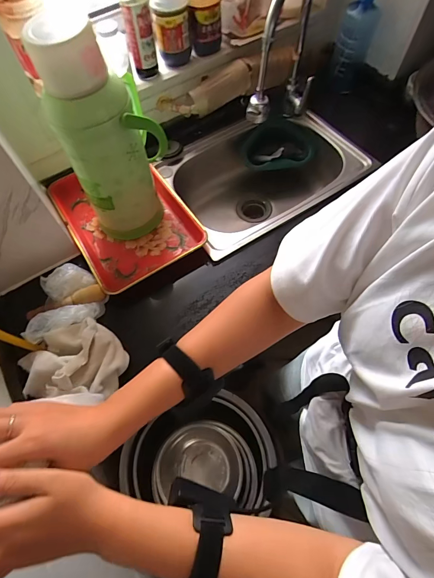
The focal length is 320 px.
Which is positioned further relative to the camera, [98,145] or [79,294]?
[79,294]

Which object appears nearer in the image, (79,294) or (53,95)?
(53,95)

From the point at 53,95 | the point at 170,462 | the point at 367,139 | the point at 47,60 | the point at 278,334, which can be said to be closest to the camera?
the point at 278,334

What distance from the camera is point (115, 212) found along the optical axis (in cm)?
69.2

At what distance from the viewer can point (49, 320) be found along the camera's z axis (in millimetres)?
619

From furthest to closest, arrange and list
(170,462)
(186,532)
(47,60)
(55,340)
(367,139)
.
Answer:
(367,139), (170,462), (55,340), (47,60), (186,532)

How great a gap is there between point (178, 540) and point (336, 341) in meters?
0.328

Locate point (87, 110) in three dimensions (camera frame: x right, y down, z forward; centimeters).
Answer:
(-21.6, -29.6, 52.6)

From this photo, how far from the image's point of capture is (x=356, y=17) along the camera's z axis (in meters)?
0.858

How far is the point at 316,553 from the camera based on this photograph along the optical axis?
28.2 cm

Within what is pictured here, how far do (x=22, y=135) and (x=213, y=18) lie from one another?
0.549 metres

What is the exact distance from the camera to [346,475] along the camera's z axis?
39.1 centimetres

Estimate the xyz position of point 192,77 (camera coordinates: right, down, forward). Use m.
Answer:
(-0.068, -0.559, 0.851)

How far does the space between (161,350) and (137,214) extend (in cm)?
44.9

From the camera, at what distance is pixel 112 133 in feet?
1.791

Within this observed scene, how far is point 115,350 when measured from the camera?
0.602m

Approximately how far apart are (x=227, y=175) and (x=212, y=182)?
5.1 centimetres

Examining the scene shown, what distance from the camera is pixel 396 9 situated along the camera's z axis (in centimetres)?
83.9

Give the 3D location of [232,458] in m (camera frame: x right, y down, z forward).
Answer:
(0.033, 0.395, 0.753)

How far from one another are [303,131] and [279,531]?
0.974m

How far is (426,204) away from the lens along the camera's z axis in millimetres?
216

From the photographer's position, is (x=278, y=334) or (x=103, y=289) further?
(x=103, y=289)

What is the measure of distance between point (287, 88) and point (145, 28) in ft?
1.315
